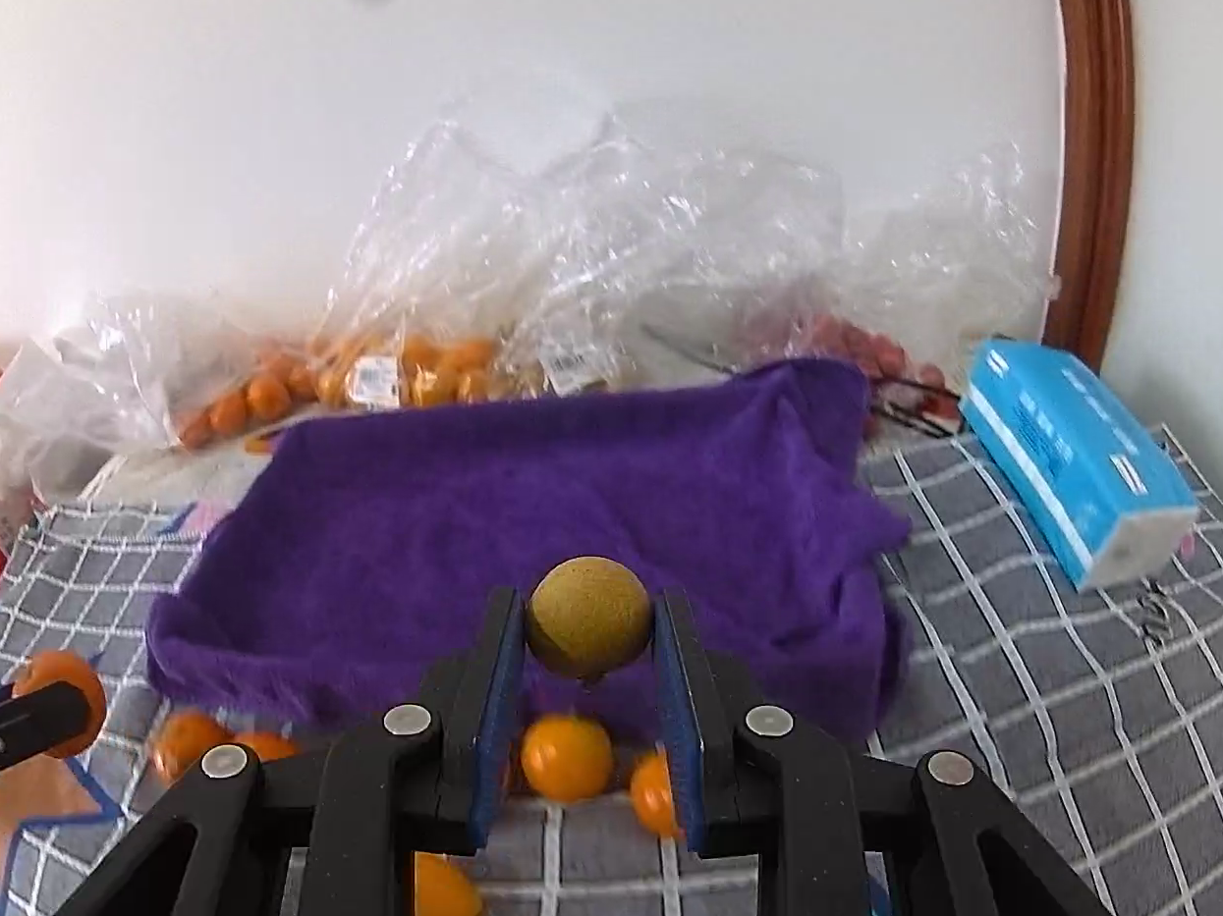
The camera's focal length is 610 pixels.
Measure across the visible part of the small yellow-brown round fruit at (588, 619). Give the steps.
Physical size ≈ 2.5 cm
Opposite edges: (588, 557), (588, 680)
Size in pixels = 680 - 557 = 123 px
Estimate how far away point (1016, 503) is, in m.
0.273
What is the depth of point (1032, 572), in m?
0.236
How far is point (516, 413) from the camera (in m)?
0.379
